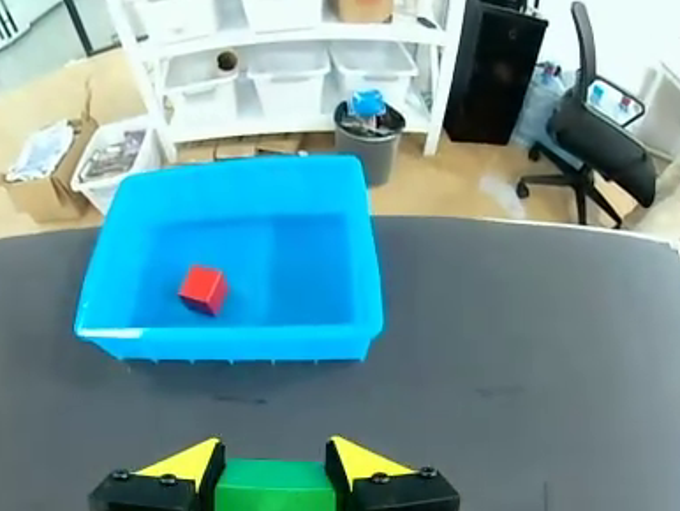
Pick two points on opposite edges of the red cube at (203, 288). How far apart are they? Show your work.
Actual size ≈ 3.7 cm
Edges: (184, 280), (224, 298)
Size in the image = √((224 − 184)² + (298 − 280)²) = 44 px
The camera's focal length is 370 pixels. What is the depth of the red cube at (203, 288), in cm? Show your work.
Depth = focal length × actual size ÷ size in the image = 370 × 3.7 ÷ 44 = 31.1 cm
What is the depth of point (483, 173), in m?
1.360
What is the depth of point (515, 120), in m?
1.275
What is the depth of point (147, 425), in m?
0.279
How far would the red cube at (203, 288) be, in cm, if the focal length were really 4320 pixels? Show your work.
Depth = focal length × actual size ÷ size in the image = 4320 × 3.7 ÷ 44 = 363.3 cm
